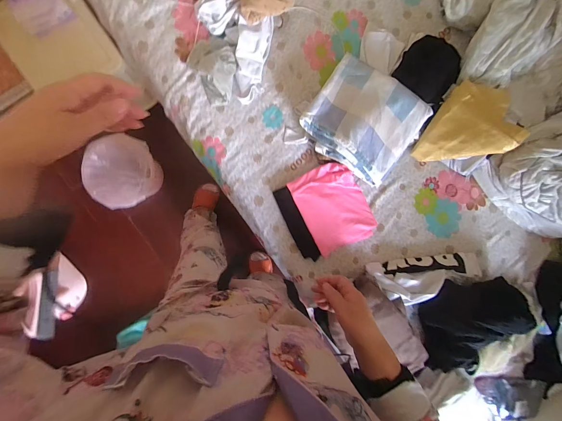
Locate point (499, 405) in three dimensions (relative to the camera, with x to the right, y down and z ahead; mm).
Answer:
(776, 692, 1008)

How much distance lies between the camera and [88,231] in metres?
1.244

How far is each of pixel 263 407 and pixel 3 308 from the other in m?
0.264

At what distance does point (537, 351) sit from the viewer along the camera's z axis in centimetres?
98.3

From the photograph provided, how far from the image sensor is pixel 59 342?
1016 mm

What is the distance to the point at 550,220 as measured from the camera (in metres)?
0.908

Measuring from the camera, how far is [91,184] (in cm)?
106.2

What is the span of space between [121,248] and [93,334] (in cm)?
36.7

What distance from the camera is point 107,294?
51.00 inches

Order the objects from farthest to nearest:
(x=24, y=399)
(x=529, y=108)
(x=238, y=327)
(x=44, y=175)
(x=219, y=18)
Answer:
(x=44, y=175), (x=529, y=108), (x=219, y=18), (x=238, y=327), (x=24, y=399)

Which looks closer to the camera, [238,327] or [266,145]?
[238,327]

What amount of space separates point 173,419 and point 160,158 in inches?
45.79

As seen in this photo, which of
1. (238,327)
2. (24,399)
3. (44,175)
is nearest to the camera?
(24,399)

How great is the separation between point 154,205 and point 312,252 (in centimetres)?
81.1

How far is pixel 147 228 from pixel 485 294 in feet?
4.315

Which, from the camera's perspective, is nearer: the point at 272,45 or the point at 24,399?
the point at 24,399

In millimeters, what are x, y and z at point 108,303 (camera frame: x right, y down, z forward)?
(-790, 428, 1298)

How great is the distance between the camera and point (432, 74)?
2.803 ft

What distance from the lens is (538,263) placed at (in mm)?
962

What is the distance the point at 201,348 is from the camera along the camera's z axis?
0.956 ft

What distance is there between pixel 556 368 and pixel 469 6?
1215 millimetres

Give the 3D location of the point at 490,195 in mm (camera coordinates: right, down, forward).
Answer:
(692, -50, 937)
